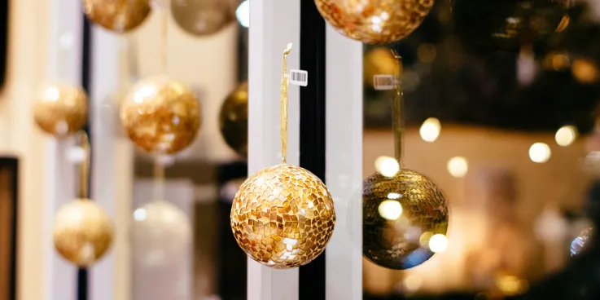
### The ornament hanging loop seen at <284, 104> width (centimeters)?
About 0.5 cm.

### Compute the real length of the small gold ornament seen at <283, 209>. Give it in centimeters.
About 16.7 cm.

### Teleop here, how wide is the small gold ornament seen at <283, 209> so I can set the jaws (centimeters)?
About 7.7 cm.

